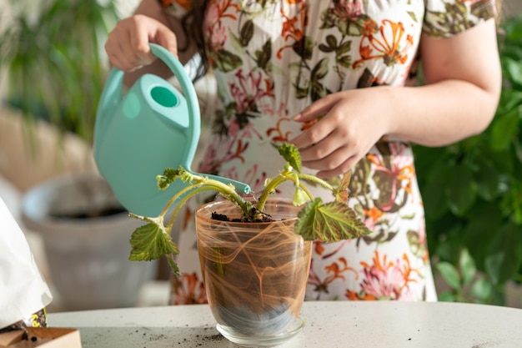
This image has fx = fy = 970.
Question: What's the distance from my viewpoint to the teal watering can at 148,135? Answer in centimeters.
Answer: Roughly 124.5 cm

